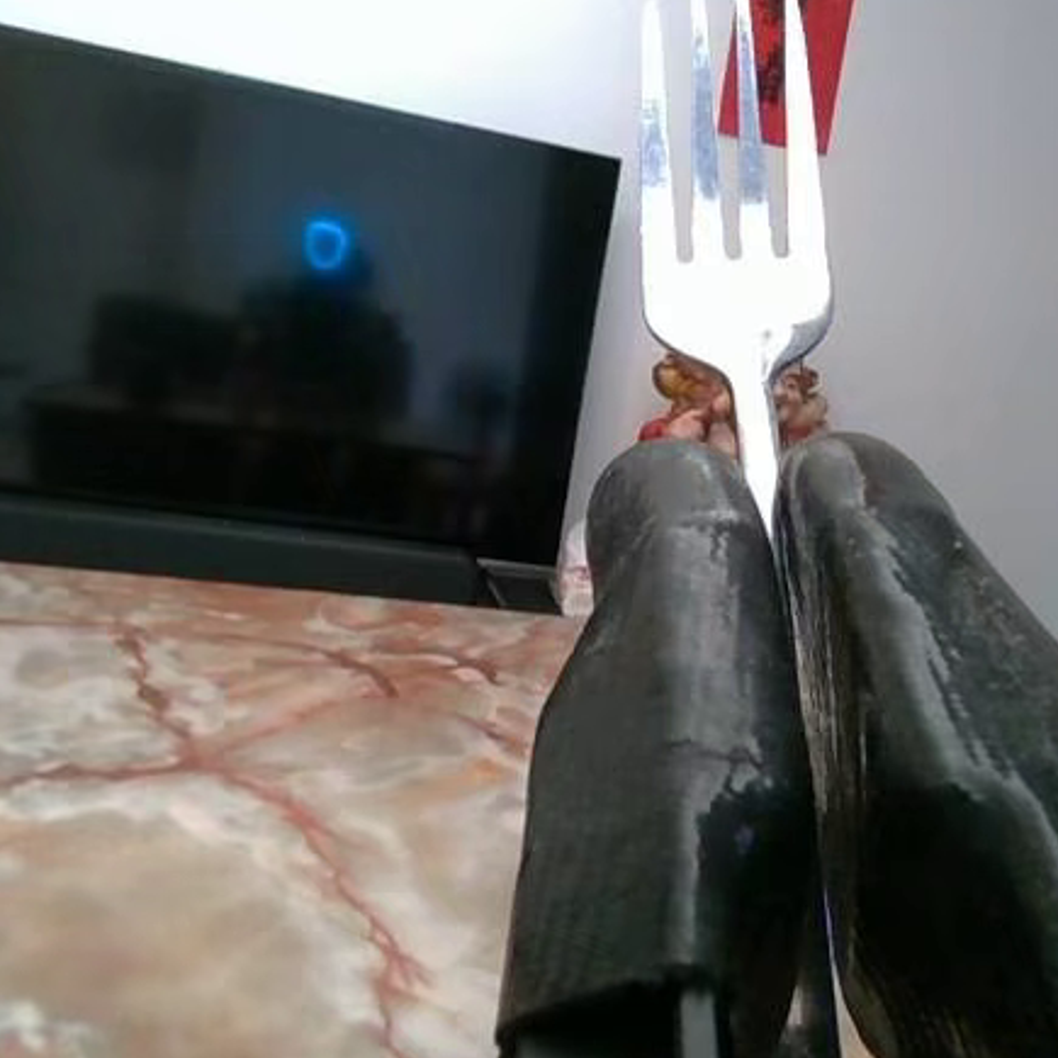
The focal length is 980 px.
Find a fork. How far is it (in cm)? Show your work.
Pixel: (745, 314)
Edge pixels: (642, 266), (825, 262)
Size in pixels = sqrt((825 - 642)^2 + (266 - 262)^2) = 183 px
True size ≈ 2.3 cm
Distance from the camera = focal length * true size / size in pixels = 980 * 2.3 / 183 = 12.3 cm
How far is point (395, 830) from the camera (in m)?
0.49
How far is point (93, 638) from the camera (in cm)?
67.7
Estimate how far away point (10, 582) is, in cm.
76.8
